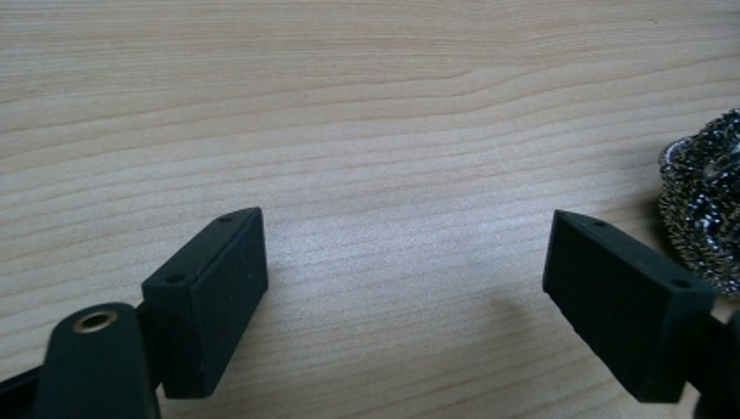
Operator: Check whether the spot at <679, 323> lies at a greater depth than the scrubber located at <704, 210>.
A) Yes
B) No
Robot: B)
Operator: How far does the spot at <540, 77> lie from the point of view of this shot?
A) 6.2 inches
B) 26.6 inches
C) 12.8 inches
D) 55.4 inches
Robot: A)
Operator: Looking at this photo, what's the depth of the spot at <292, 189>?
A) 4.7 inches
B) 2.7 inches
Robot: A)
Operator: Using depth, how far is the scrubber located at <704, 210> from the spot at <679, 323>?
A) 2.5 inches
B) 1.3 inches
Robot: A)
Operator: Is the gap between the camera and the spot at <531, 135> smaller than 9 inches?
A) No
B) Yes
Robot: B)
Operator: Out of the spot at <278, 189> and the spot at <646, 318>, which is closer in?
A) the spot at <646, 318>
B) the spot at <278, 189>
Robot: A)
Operator: How far is the spot at <147, 240> from me, looking through this camera?
A) 10.1 inches
B) 6.5 inches
C) 4.2 inches
D) 15.7 inches
Robot: C)
